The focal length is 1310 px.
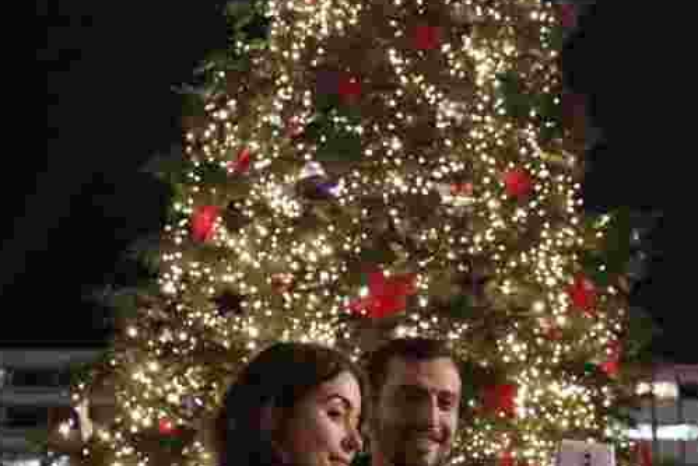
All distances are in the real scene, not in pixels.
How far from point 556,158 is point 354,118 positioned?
2.06 m

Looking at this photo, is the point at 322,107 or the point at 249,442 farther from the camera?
the point at 322,107

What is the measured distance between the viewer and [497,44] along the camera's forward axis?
517 inches

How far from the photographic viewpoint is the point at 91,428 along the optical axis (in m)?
12.7

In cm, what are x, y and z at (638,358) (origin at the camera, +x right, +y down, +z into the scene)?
(293, 127, 1313)

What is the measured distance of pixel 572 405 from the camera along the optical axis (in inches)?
465

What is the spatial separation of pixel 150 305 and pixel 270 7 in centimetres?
335

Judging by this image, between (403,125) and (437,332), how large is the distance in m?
2.21

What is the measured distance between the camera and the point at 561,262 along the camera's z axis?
12250 millimetres

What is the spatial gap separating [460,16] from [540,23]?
945 mm

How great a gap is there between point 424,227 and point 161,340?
2774 millimetres

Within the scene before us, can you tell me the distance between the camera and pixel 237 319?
487 inches

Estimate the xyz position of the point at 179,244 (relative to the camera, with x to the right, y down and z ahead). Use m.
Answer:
(-1.65, 0.11, 12.84)

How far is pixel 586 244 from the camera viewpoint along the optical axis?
12.5m

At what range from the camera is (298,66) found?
13.2 metres

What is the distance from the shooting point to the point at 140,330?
12787mm

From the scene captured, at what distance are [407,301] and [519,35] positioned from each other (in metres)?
3.40

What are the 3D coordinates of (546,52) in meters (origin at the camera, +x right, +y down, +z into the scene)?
(2.04, -1.86, 13.49)

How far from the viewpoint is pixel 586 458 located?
1.79 m
